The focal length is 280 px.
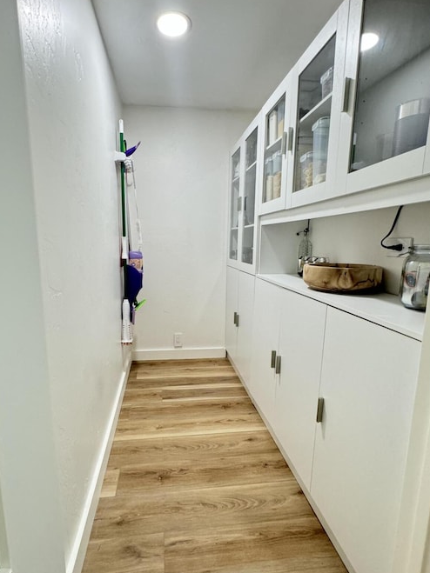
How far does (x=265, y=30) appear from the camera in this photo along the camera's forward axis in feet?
5.03

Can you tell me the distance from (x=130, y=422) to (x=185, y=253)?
148cm

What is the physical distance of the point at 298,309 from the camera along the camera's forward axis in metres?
1.31

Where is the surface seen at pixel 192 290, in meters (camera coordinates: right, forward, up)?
(-0.22, 2.68, -0.04)

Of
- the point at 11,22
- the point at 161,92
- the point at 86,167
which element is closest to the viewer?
the point at 11,22

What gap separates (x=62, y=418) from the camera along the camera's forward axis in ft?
2.69

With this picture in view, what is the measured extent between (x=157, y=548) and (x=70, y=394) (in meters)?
0.70

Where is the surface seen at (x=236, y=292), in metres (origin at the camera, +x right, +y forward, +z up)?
(0.16, 2.38, -0.05)

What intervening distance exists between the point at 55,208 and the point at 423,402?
107cm

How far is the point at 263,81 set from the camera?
6.68 ft

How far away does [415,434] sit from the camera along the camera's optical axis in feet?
2.29

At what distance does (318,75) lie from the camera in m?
1.27

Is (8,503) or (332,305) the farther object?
(332,305)

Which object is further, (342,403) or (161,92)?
(161,92)

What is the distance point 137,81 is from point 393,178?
6.31 ft

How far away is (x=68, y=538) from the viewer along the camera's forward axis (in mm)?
852

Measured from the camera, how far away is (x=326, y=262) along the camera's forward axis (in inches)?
60.5

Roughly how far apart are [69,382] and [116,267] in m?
1.10

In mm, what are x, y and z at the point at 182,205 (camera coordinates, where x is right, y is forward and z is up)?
(-309, 2551, 730)

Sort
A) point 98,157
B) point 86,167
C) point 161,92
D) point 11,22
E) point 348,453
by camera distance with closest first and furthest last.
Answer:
1. point 11,22
2. point 348,453
3. point 86,167
4. point 98,157
5. point 161,92

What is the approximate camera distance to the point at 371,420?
2.87 ft

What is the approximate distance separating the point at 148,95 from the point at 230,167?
862 millimetres

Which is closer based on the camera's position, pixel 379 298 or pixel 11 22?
pixel 11 22
